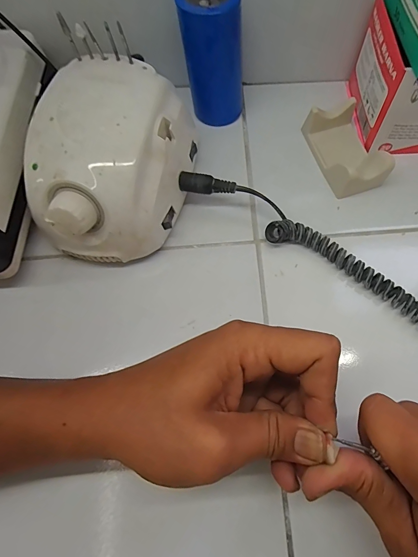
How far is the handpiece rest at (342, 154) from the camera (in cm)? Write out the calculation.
Opposite edges: (313, 107), (362, 192)
Actual size ≈ 8.9 cm
Size in the image = √((362 − 313)² + (192 − 107)²) = 98 px
Focal length ≈ 330 px
Depth = focal length × actual size / size in the image = 330 × 8.9 / 98 = 30.0 cm
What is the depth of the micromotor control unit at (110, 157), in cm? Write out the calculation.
Opposite edges: (110, 54), (110, 262)
Actual size ≈ 16.5 cm
Size in the image = 262 − 54 = 208 px
Depth = focal length × actual size / size in the image = 330 × 16.5 / 208 = 26.2 cm
